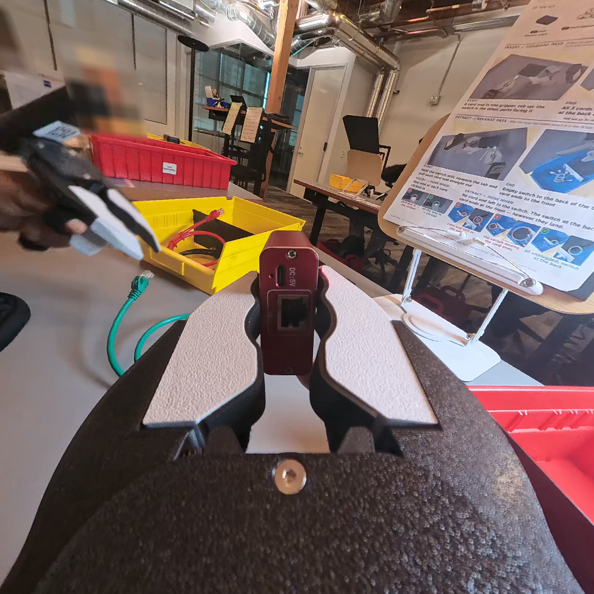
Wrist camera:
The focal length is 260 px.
<question>How distant is the spot at pixel x=141, y=306 from the spot at pixel x=307, y=16 in cm?</question>
<answer>approximately 512.5 cm</answer>
<question>How distant is the spot at pixel x=178, y=583 from the spot at pixel x=298, y=447 in cm?</question>
<answer>approximately 23.8 cm</answer>
<question>How distant is the spot at pixel x=412, y=68 from the spot at pixel x=36, y=269 in cm?</question>
<answer>approximately 581.3 cm</answer>
<question>Say the depth of the spot at pixel x=298, y=447. (in cm)</question>
<answer>approximately 25.4 cm</answer>
<question>I need to know which of the spot at pixel x=141, y=306 and the spot at pixel x=307, y=16 is farther from the camera.</question>
<answer>the spot at pixel x=307, y=16</answer>
